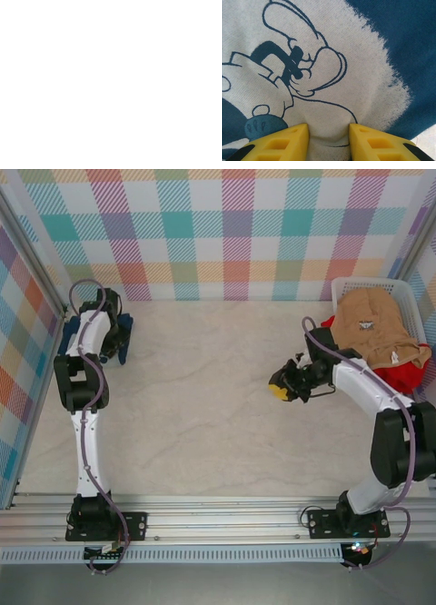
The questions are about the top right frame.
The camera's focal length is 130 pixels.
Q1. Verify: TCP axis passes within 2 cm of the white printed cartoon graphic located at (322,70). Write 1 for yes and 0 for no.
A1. 0

